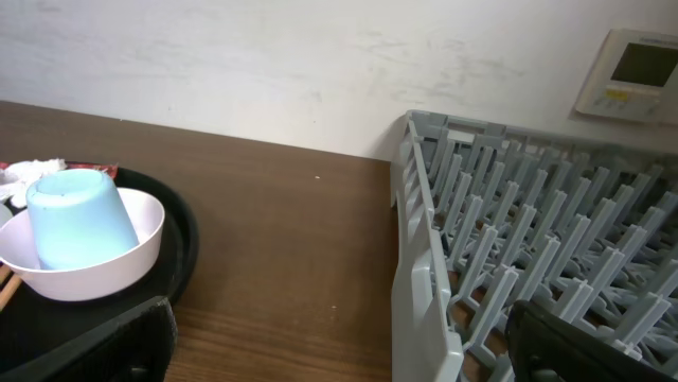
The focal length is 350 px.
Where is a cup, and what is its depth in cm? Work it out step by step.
Pixel: (81, 223)
Endpoints: (64, 169), (93, 264)
Size in pixels = sqrt((93 - 64)^2 + (264 - 169)^2) = 99 px
True size: about 7.9 cm
Distance from the camera = focal length * true size / size in pixels = 350 * 7.9 / 99 = 27.9 cm
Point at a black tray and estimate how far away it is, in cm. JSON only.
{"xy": [43, 323], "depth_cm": 26.6}
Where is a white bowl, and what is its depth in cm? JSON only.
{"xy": [95, 281], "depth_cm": 27.5}
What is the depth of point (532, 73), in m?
0.529
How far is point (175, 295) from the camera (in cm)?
28.0
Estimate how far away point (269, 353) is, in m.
0.269
